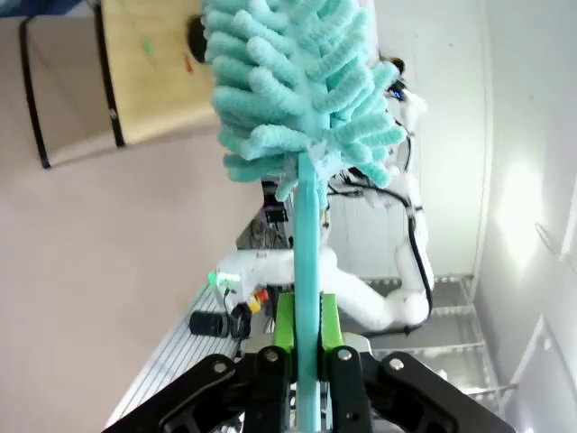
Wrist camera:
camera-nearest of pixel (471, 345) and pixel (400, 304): pixel (400, 304)
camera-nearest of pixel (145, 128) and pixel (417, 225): pixel (145, 128)
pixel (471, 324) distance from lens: 3.12 meters
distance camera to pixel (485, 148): 3.08 meters
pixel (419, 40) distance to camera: 2.79 meters
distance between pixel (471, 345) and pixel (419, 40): 3.16 meters
